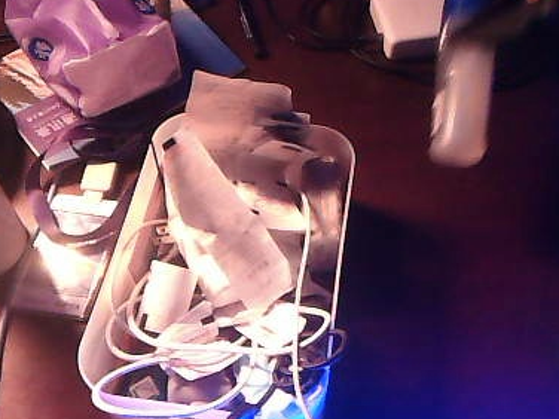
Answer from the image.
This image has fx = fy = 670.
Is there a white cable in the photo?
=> Yes, a white cable is visible.
In this image, is the point at (369, 43) over 30 cm away from the camera?
=> Yes.
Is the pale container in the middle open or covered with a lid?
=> Open, without a lid.
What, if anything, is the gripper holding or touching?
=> The gripper does not appear to be holding or touching anything.
Tell me the distance between the camera and the point at (188, 343).
=> ~43.3 cm.
